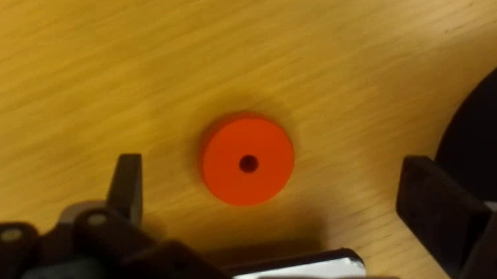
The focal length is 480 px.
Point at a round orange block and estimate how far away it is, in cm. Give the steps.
Position in the image: (234, 160)
Edge pixels: (198, 159), (294, 159)
Span in the image = 294 - 198 = 96 px
Real span: about 3.6 cm
Depth = focal length * real span / span in the image = 480 * 3.6 / 96 = 18.0 cm
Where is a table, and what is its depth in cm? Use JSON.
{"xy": [22, 64], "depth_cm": 17.3}
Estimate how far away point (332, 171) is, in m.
0.196
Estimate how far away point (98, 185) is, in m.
0.187
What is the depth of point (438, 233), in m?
0.135
